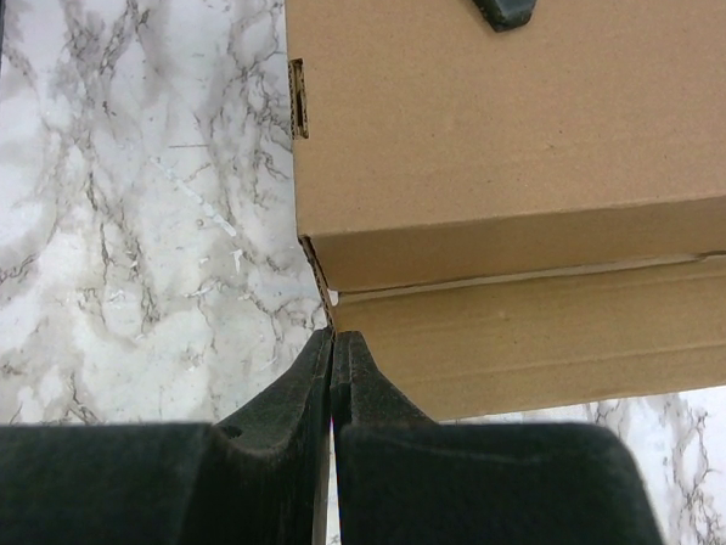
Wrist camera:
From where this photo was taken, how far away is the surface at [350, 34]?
15.9 centimeters.
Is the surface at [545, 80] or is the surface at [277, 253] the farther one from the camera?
The surface at [277, 253].
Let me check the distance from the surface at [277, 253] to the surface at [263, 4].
23.0 centimeters.
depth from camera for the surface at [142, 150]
37.7 centimeters.
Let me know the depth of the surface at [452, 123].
15.1 centimeters.
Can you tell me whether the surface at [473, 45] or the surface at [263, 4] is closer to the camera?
The surface at [473, 45].
